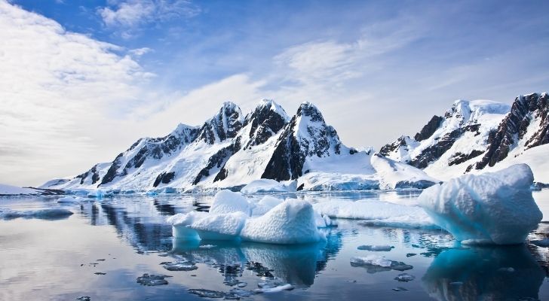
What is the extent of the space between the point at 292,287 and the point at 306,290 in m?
0.52

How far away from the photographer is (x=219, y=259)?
15789mm

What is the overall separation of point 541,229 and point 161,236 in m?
18.9

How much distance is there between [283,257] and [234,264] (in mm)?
2070

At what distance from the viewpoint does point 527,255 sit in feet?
49.6

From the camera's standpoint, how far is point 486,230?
17.2 meters

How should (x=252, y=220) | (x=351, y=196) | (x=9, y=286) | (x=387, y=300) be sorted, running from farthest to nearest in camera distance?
1. (x=351, y=196)
2. (x=252, y=220)
3. (x=9, y=286)
4. (x=387, y=300)

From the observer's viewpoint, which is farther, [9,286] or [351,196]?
[351,196]

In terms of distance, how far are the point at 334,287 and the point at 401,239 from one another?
9.36 metres

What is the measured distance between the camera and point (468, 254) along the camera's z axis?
15.9 metres

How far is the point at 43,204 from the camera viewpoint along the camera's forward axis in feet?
206

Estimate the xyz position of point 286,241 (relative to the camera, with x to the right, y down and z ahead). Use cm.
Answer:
(49, 388, 1867)

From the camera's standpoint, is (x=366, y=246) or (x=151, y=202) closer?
(x=366, y=246)

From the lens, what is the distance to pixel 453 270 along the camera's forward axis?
13.4m

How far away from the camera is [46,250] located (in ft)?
60.5

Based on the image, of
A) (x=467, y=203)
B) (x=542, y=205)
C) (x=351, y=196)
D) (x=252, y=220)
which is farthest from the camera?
(x=351, y=196)

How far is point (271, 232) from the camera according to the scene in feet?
61.8

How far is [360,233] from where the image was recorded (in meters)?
22.6

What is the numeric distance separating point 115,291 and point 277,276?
14.7 ft

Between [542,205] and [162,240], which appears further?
[542,205]

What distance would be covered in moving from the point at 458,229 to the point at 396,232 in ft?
16.6

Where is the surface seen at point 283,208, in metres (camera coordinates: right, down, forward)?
(0.39, 2.38, 18.19)

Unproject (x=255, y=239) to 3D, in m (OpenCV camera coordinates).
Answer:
(-0.85, 3.93, 19.39)
